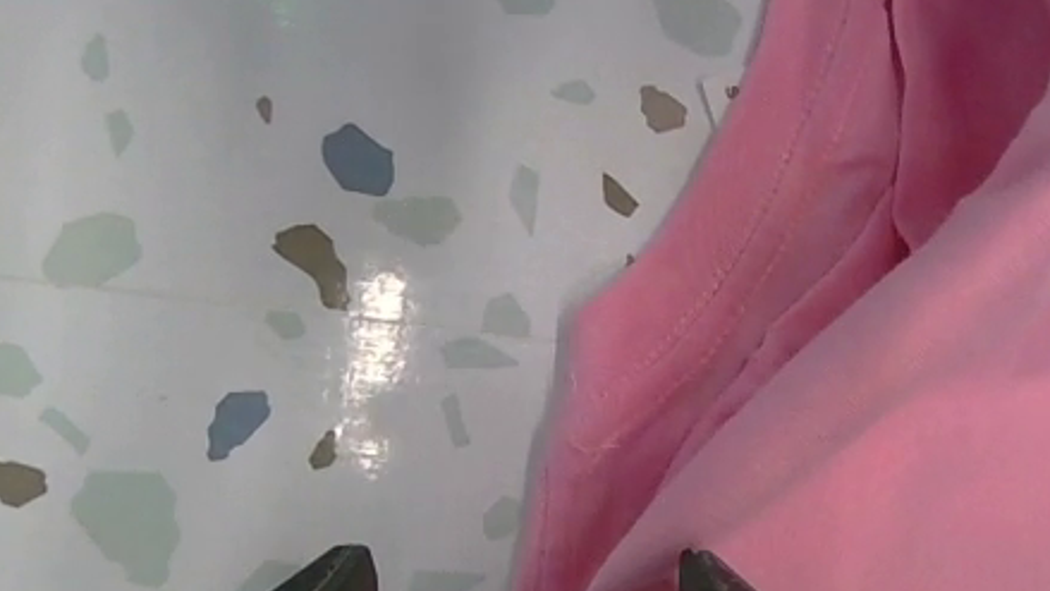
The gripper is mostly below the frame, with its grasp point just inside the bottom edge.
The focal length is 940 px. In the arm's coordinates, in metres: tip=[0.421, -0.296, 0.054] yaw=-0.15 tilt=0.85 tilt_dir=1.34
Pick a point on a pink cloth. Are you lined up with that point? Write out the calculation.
Pink cloth: at (960, 352)
Where the gripper would land if lowered vertically: (513, 536)
Gap right in the image ~ 0.071 m
Gap up in the image ~ 0.035 m
Image right, in the arm's axes = (cos(yaw), sin(yaw)) = (cos(-0.15), sin(-0.15)) = (0.989, -0.149)
Image up, in the arm's axes = (-sin(yaw), cos(yaw)) = (0.149, 0.989)
Move = gap right * image right + gap up * image up = 0.071 * (0.989, -0.149) + 0.035 * (0.149, 0.989) = (0.075, 0.024) m
Goal = tip + move = (0.421, -0.296) + (0.075, 0.024) = (0.496, -0.272) m
Distance to move = sqrt(0.075**2 + 0.024**2) = 0.079 m
Lined up (within 0.02 m)? 0.079 >= 0.02, so no
